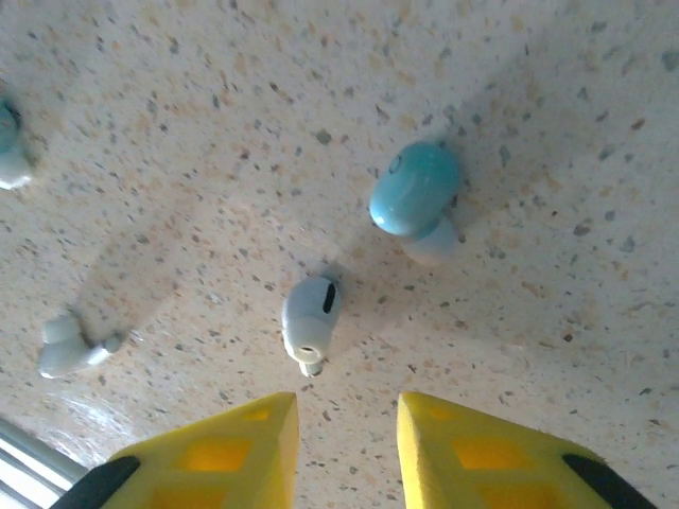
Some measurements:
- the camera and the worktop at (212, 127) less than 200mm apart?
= Yes.
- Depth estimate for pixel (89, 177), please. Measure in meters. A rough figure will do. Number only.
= 0.13
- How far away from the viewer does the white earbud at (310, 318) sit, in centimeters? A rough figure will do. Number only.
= 11
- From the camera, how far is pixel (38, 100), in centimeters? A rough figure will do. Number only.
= 13
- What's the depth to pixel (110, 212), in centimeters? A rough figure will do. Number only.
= 13
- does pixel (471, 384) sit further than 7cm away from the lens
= Yes.
